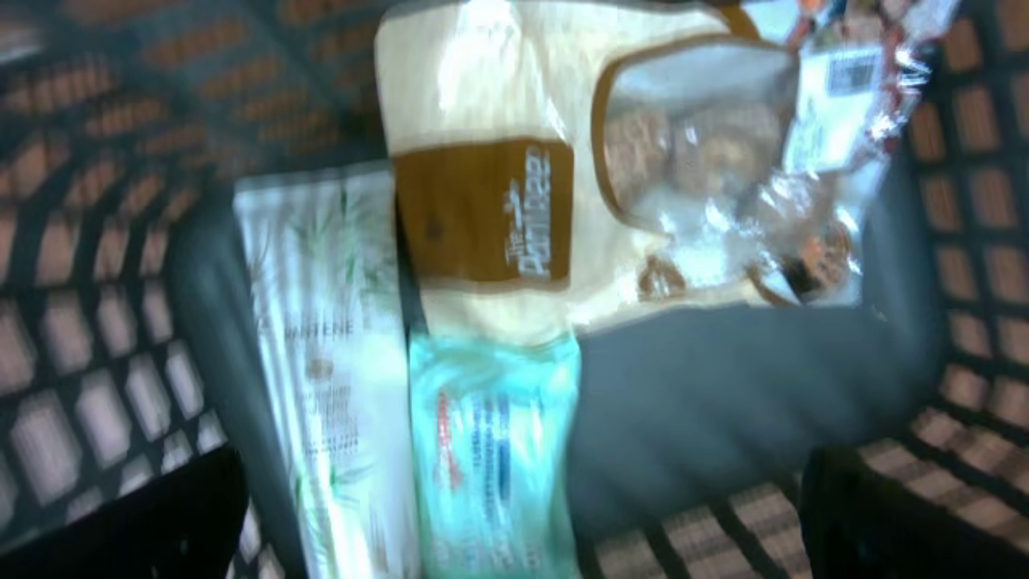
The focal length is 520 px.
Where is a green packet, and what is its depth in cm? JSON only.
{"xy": [494, 393], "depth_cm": 25.0}
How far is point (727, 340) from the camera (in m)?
0.279
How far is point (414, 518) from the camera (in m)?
0.250
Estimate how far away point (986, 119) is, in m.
0.220
